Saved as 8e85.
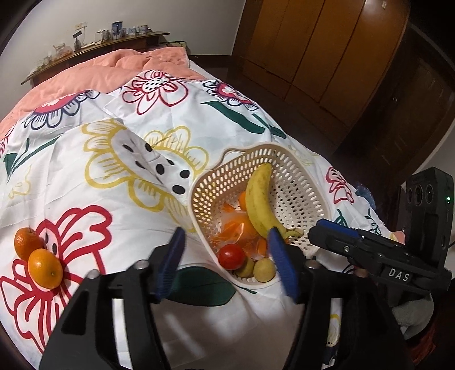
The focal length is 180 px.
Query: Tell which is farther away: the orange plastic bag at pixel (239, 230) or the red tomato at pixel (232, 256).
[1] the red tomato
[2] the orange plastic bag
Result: [2]
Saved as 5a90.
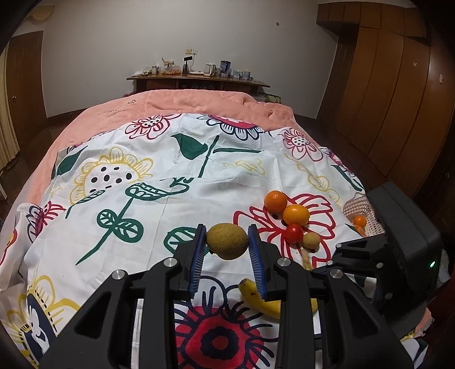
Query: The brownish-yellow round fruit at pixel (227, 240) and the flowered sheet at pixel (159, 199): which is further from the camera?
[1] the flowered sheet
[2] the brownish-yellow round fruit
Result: [1]
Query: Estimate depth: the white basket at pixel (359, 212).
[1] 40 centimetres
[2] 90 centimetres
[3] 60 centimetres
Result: [1]
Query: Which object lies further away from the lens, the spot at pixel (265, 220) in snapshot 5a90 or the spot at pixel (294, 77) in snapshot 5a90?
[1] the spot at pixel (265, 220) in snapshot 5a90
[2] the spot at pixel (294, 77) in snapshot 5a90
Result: [2]
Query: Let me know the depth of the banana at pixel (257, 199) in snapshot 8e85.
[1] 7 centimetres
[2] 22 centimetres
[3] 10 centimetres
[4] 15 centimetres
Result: [2]
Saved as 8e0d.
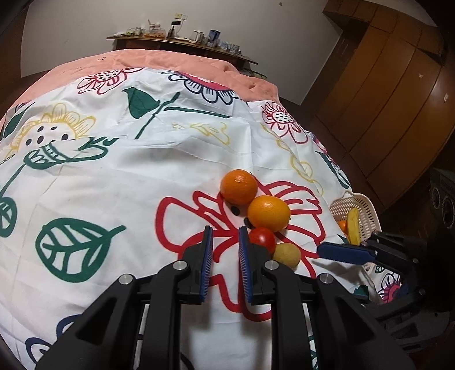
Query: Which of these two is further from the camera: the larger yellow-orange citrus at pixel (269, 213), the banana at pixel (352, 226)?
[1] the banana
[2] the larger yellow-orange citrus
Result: [1]
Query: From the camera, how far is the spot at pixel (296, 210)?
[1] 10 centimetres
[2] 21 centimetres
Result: [2]
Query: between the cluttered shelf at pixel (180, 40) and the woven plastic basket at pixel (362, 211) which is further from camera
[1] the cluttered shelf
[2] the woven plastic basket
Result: [1]
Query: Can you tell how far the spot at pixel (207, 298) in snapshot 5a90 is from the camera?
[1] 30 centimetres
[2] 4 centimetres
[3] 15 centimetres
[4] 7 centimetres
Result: [3]
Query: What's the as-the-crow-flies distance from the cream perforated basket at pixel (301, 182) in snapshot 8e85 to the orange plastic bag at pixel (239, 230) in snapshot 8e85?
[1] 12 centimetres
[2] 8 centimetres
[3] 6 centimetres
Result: [1]
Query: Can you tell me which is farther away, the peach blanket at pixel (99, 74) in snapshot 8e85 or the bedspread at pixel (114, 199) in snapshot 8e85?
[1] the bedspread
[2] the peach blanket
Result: [2]
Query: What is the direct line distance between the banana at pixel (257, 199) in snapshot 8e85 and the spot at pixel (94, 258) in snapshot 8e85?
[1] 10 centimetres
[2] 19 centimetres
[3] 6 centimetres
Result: [2]
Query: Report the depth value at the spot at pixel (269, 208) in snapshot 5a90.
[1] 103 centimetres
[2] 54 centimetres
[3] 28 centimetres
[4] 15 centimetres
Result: [3]
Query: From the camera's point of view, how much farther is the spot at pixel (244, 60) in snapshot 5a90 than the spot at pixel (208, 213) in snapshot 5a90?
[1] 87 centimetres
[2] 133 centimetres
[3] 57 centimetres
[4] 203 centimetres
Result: [4]
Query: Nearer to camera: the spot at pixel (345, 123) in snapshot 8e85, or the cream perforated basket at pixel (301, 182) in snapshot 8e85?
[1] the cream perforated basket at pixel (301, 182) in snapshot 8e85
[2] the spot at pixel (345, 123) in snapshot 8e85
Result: [1]
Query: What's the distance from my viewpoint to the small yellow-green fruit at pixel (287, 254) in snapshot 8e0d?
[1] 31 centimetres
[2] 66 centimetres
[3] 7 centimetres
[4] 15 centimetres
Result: [4]
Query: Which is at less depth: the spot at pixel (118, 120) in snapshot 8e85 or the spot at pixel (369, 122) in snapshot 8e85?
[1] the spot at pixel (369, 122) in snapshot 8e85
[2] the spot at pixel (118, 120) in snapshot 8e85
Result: [2]
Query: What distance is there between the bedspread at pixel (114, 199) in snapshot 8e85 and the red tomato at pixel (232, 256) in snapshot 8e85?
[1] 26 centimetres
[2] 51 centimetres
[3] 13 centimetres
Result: [3]
